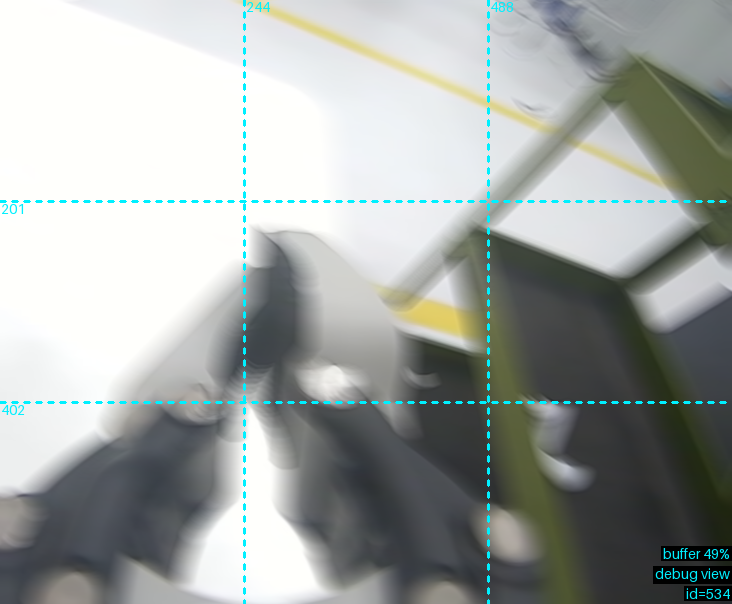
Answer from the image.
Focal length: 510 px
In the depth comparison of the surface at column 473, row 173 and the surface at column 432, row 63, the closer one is the surface at column 473, row 173.
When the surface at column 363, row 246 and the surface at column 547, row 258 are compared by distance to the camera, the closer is the surface at column 547, row 258.
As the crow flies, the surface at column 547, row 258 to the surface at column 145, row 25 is 1.48 m.
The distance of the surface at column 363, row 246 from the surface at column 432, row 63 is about 1.42 m.
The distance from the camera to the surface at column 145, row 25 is 1.53 m.
